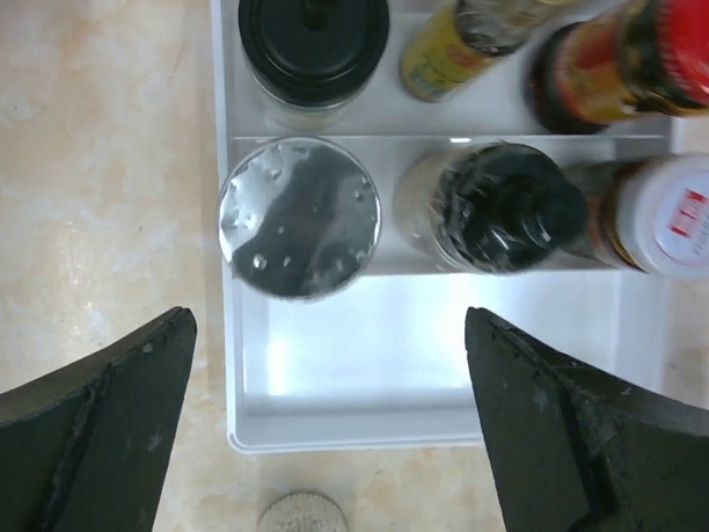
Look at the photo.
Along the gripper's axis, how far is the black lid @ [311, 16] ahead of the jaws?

Around 9.7 cm forward.

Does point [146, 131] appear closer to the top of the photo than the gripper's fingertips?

Yes.

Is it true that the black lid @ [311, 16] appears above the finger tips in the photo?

Yes.

